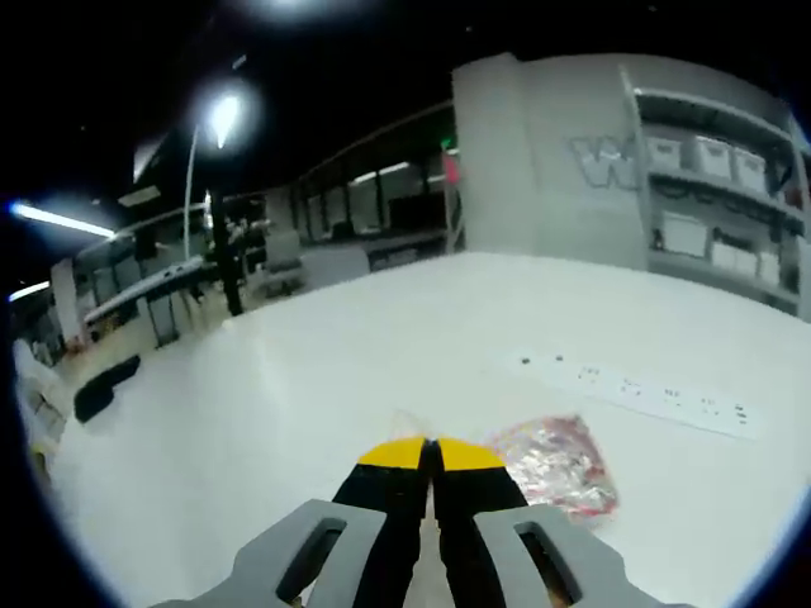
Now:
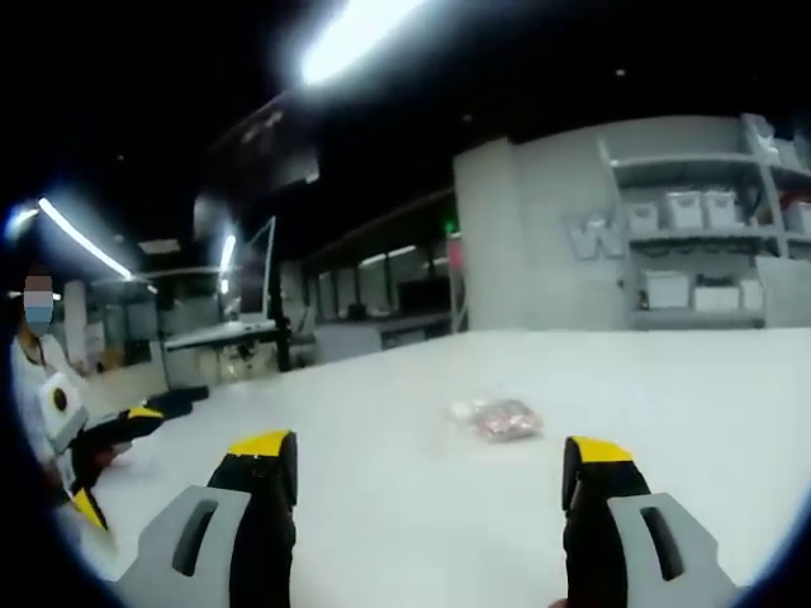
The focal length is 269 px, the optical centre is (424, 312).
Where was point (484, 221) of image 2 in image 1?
[485, 136]
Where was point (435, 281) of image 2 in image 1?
[429, 198]
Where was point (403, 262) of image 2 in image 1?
[395, 180]
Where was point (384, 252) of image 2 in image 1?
[375, 170]
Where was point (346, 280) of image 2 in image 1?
[336, 200]
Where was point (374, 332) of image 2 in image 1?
[361, 252]
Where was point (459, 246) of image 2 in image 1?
[456, 163]
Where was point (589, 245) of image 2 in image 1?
[602, 172]
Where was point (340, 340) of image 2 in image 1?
[325, 262]
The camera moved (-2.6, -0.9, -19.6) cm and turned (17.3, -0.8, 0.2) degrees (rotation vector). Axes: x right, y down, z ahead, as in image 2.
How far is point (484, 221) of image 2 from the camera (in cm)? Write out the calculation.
Same point in image 1: (485, 136)
Lens distortion: too large to triangulate
Depth by eye: about 292.6 cm
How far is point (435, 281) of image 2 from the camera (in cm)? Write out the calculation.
Same point in image 1: (429, 198)
Lens distortion: small
Corrected for the turn = (429, 198) rotated by (-17.3, 0.8, -0.2) degrees = (432, 285)
Parallax in y = 285 - 281 = 4 px, too small to triangulate
Depth by eye: about 338.9 cm
